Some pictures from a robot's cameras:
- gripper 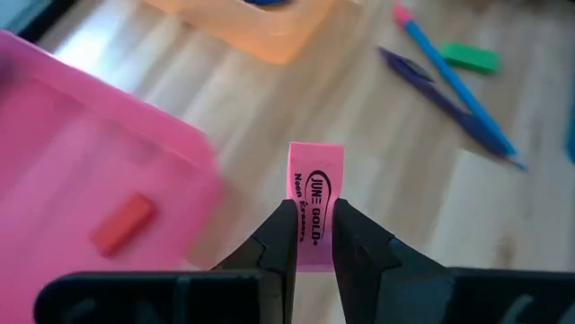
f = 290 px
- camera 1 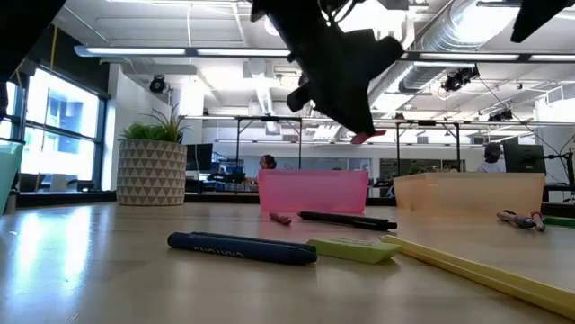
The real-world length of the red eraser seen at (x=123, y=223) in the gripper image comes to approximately 49 millimeters.
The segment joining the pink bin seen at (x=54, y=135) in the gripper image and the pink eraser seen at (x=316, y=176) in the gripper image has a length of 264 millimeters.
